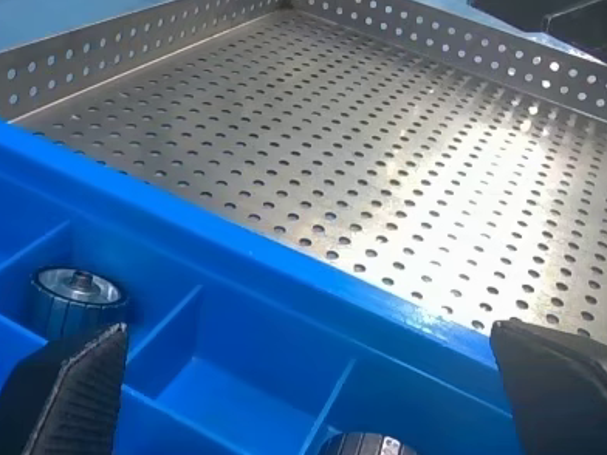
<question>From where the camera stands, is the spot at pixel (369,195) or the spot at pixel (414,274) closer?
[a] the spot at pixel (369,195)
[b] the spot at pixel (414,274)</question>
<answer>b</answer>
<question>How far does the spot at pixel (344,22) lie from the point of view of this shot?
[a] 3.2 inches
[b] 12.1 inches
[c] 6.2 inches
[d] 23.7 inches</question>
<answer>d</answer>
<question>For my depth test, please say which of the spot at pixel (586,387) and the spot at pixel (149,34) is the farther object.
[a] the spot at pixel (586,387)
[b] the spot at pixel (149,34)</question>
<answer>b</answer>
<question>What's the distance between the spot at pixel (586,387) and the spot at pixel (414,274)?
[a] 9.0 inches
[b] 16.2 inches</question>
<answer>a</answer>
